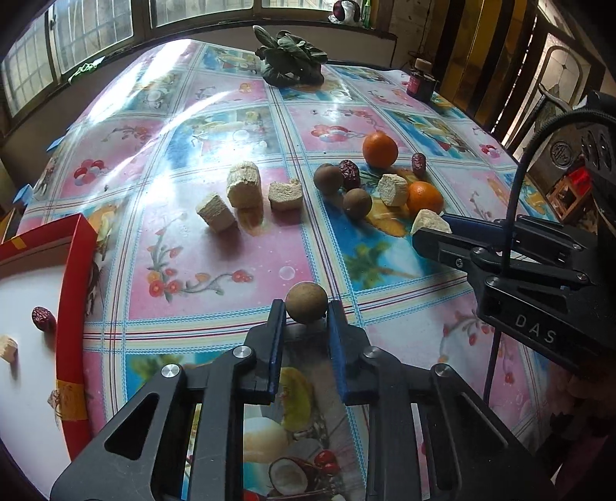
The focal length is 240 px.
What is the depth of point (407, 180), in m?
0.214
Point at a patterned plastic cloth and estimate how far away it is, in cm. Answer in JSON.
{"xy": [180, 293], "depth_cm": 13.4}
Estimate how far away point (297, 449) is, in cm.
9.1
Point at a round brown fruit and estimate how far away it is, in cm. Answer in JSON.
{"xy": [328, 178], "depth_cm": 17.4}
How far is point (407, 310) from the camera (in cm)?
14.0
